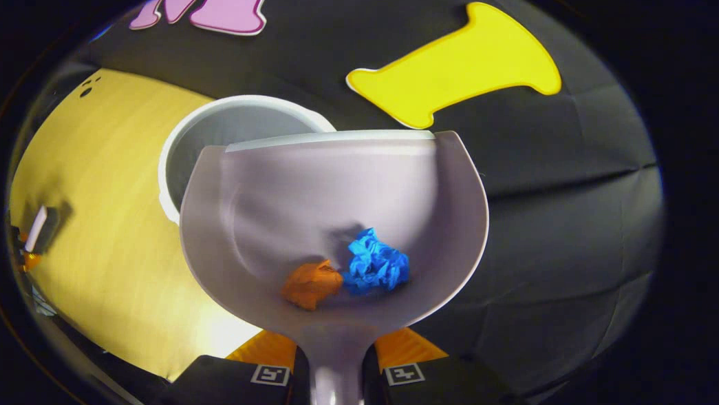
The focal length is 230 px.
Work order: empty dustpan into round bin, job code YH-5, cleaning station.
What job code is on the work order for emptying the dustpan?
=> The job code is YH-5.
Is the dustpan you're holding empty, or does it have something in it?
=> It has two crumpled pieces in it.
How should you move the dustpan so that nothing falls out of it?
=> Keep it level and move slowly
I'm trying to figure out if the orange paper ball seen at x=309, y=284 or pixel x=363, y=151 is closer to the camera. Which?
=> orange paper ball seen at x=309, y=284
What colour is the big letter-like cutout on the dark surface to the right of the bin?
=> Bright yellow
